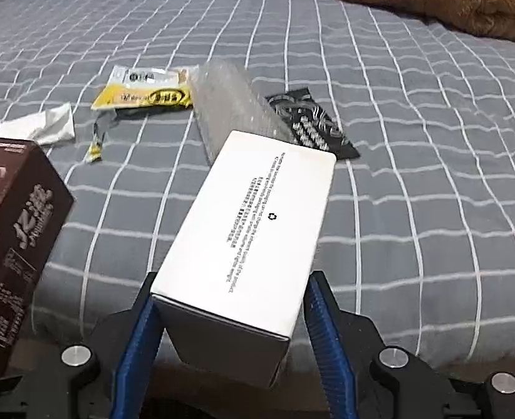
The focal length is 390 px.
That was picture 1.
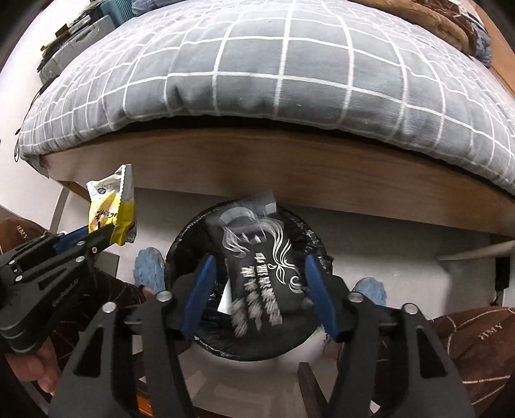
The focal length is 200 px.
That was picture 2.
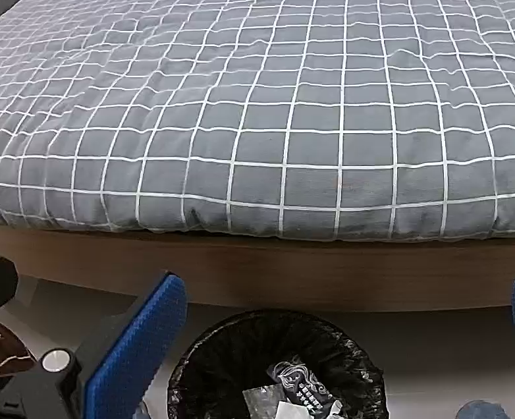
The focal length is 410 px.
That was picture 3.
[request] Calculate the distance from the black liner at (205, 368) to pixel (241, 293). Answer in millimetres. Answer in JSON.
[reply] {"value_mm": 136}
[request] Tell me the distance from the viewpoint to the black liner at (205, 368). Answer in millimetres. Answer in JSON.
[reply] {"value_mm": 562}
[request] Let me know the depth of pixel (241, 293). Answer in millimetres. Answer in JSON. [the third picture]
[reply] {"value_mm": 538}
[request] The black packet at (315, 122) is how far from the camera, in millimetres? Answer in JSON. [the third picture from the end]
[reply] {"value_mm": 367}
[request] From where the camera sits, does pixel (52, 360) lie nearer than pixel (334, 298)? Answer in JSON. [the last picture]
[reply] {"value": true}
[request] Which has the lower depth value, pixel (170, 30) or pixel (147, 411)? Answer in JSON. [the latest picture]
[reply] {"value": "pixel (170, 30)"}
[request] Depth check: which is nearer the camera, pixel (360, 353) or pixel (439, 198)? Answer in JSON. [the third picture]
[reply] {"value": "pixel (439, 198)"}
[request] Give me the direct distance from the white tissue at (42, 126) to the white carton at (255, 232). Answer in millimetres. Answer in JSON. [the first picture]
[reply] {"value_mm": 362}
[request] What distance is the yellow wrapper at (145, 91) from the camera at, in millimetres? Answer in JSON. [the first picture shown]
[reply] {"value_mm": 402}
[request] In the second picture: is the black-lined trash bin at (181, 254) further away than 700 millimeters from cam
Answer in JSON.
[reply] {"value": false}
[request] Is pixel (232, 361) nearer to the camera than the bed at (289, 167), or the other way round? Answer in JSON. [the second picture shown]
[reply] {"value": "bed at (289, 167)"}
